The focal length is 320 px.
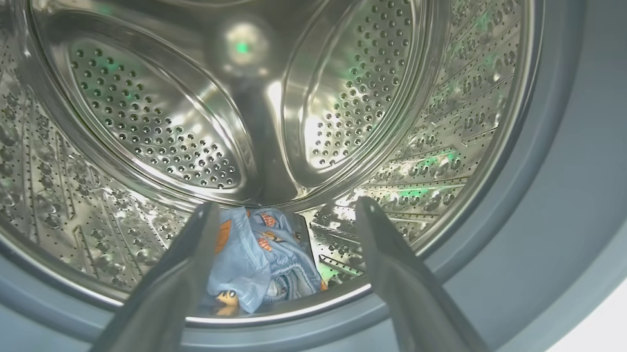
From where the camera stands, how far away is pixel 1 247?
0.540ft

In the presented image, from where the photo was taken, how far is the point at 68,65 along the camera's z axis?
1.117 ft

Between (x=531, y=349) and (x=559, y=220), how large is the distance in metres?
0.066

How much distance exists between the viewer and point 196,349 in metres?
0.197

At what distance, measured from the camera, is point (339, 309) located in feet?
0.715

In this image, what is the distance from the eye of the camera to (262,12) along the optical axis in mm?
372

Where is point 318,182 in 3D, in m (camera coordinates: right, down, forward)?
(0.006, 0.010, 0.468)

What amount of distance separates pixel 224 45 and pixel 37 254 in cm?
29.5

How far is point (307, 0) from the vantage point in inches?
14.69

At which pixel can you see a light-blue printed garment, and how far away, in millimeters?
(261, 261), 286 millimeters

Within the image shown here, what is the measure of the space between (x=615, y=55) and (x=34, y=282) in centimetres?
28.8

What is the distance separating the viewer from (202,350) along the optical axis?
0.648ft

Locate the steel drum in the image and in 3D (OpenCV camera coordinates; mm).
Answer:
(161, 119), at (-200, -74, 402)

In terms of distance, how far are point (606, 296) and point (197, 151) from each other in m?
0.413

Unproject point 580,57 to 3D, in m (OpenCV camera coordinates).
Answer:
(0.096, -0.043, 0.114)

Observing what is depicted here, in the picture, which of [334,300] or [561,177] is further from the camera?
[334,300]

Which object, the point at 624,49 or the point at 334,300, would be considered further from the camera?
the point at 334,300

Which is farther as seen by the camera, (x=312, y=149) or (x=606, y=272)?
(x=312, y=149)

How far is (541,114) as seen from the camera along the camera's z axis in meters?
0.134
